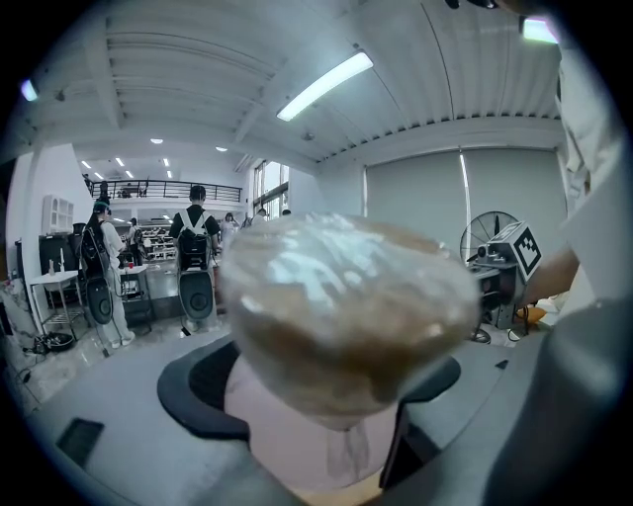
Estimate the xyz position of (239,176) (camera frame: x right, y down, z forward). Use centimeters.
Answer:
(-373.8, -348.2, 617.9)

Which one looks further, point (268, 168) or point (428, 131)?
point (268, 168)

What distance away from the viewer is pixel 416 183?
221.3cm

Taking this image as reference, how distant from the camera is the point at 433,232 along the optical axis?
2103mm

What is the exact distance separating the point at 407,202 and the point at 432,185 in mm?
522

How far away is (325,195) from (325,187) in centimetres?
19.9

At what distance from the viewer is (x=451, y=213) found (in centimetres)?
187.0

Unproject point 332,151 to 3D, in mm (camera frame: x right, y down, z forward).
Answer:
(319, -2151, 2912)

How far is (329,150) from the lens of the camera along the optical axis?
2.87m

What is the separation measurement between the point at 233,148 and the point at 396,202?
311.3cm

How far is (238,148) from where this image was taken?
7.080 ft

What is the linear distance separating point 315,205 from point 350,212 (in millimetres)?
1107

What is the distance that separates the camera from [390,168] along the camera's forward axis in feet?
8.26

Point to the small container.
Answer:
[346, 305]

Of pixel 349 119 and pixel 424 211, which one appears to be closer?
pixel 349 119

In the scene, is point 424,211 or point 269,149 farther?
point 269,149

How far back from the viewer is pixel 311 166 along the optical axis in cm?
333.9

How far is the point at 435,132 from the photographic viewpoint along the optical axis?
5.229 feet
